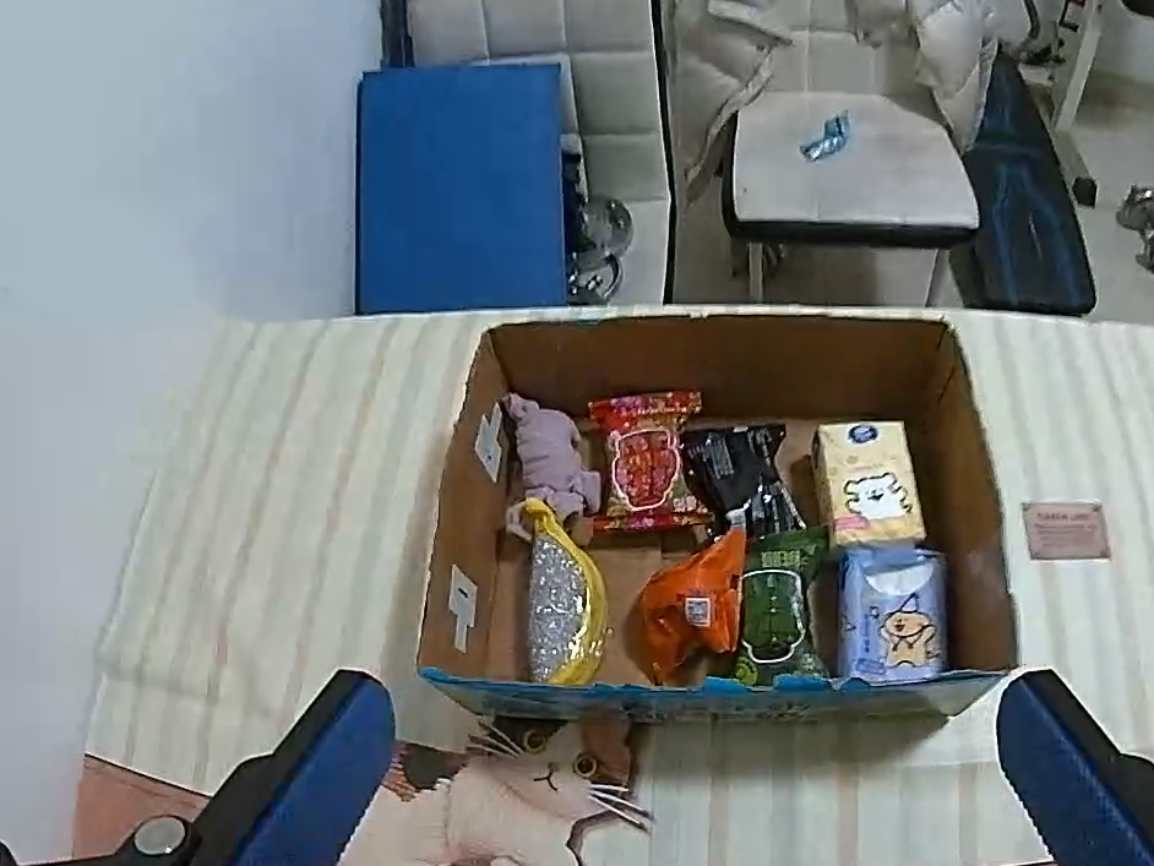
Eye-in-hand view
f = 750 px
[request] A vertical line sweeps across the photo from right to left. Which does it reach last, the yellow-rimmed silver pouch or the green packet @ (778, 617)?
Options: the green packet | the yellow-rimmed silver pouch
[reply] the yellow-rimmed silver pouch
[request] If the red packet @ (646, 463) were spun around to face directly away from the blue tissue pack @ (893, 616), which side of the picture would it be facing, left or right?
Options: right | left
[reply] left
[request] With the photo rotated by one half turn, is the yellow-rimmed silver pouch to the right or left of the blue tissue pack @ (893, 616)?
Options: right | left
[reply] right
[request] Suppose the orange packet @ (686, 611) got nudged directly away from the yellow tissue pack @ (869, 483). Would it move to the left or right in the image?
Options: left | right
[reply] left
